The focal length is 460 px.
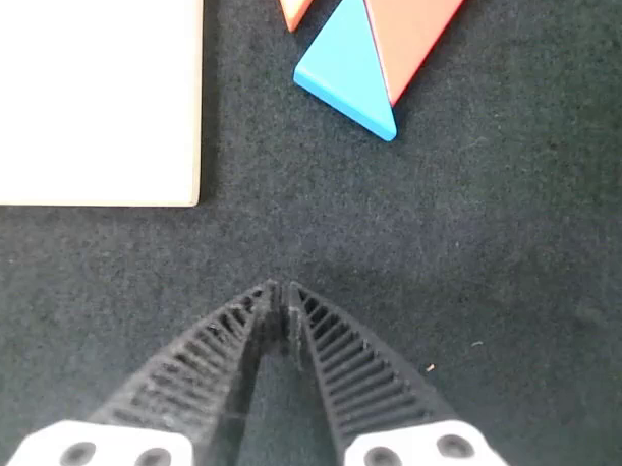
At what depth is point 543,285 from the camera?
141 mm

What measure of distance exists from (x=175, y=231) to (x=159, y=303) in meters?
0.022

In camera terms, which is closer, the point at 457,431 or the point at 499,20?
the point at 457,431

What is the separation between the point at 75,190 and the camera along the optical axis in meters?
0.138

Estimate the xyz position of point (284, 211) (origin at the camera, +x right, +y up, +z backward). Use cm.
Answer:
(-0.8, 0.7, -14.1)

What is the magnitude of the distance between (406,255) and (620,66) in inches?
3.56

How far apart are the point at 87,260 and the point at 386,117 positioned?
0.322 feet

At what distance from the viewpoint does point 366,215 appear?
0.141 meters

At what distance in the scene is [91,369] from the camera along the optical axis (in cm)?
13.0

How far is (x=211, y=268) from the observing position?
0.139 metres

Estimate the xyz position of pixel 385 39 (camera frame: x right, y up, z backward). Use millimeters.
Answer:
(22, 59, -139)

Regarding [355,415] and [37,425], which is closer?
[355,415]

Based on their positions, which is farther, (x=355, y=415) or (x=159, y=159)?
(x=159, y=159)

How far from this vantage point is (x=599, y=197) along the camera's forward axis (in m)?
0.143

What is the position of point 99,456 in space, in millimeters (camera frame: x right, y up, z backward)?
(-34, -35, -74)

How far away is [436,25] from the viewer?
14.1 centimetres

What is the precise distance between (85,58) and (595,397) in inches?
7.31

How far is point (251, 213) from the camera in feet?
0.460

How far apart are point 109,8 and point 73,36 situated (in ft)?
0.046

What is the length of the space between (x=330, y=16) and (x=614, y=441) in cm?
15.5

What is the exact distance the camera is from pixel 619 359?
14.1 centimetres
